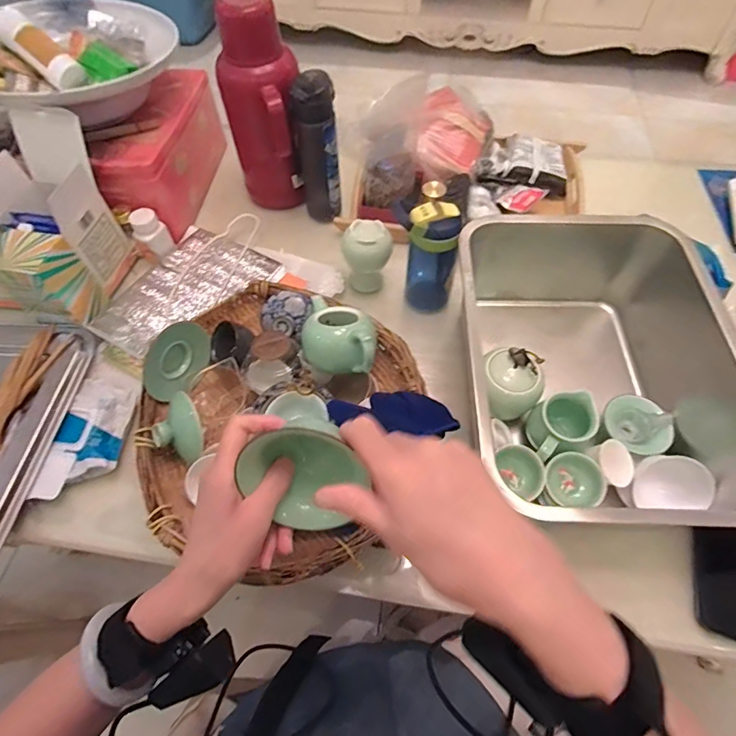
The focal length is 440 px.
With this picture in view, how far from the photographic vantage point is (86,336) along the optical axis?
644mm

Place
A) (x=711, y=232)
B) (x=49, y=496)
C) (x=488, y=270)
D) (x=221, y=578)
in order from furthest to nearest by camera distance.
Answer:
(x=711, y=232) → (x=488, y=270) → (x=49, y=496) → (x=221, y=578)

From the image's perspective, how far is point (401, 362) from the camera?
0.517 metres

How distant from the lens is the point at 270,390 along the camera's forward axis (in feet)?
1.652

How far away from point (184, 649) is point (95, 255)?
0.574m

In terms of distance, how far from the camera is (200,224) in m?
0.825

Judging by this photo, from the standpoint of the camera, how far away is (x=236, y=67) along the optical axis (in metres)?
0.650

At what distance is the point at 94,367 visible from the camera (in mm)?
629

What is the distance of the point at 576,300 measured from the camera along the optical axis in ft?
2.308

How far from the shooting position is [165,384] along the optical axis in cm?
50.9

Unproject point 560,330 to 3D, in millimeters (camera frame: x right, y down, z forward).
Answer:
(294, -57, 678)

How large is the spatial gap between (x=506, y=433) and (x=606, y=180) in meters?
0.746

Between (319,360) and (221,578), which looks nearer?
(221,578)

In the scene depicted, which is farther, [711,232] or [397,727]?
[711,232]

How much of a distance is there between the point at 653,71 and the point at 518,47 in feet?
2.061

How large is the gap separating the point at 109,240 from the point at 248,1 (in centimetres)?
39.1

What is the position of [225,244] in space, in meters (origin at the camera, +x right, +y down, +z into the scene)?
(-0.240, -0.208, 0.745)

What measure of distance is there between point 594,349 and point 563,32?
1.999m

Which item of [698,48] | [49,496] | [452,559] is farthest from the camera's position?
[698,48]

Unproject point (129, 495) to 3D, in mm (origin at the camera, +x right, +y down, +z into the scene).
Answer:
(-294, 157, 549)

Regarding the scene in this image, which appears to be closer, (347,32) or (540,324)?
(540,324)

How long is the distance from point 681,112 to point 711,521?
2274 millimetres

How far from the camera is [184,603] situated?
301 millimetres
